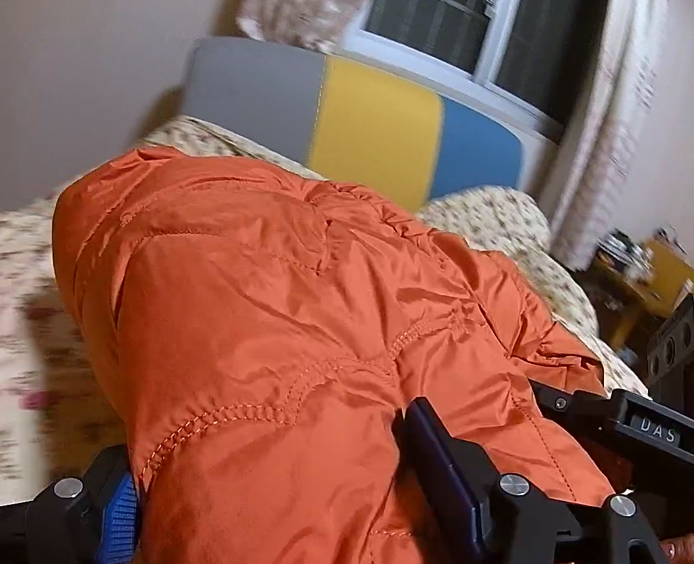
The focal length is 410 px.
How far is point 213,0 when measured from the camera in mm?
1052

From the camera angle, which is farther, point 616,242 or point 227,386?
point 616,242

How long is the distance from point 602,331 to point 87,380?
187.6 cm

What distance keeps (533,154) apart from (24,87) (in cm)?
200.4

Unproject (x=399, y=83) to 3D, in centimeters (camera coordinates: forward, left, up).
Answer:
(113.1, -17.6, 60.0)

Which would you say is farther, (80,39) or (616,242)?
(616,242)

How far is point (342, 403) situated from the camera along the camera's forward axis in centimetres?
10.9

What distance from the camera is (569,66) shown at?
4.729 ft

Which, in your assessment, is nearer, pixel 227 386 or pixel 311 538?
pixel 311 538

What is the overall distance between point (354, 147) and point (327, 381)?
1064mm

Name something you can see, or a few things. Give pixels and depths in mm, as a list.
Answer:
- bunched orange jacket [292, 325]: 121 mm

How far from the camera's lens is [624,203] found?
170.4 centimetres

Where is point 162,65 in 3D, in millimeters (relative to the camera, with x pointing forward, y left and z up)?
(1123, 586, 740)

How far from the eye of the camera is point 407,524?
0.288ft

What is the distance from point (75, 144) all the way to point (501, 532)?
158.3 centimetres

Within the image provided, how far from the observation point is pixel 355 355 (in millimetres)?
124

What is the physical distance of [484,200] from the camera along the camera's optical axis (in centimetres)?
125.6

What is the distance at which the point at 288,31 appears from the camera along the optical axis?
105.8cm
